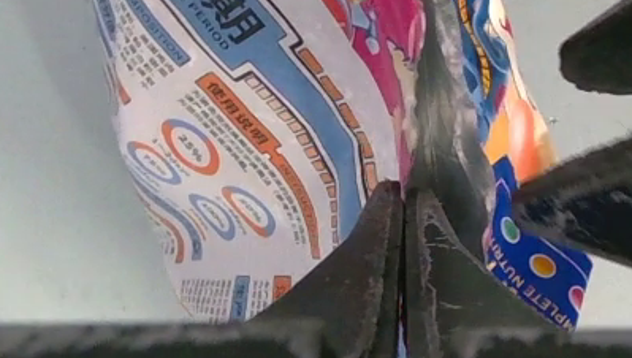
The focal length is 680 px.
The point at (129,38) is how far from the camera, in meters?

About 0.212 m.

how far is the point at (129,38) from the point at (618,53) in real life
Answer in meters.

About 0.141 m.

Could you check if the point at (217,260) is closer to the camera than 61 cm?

Yes.

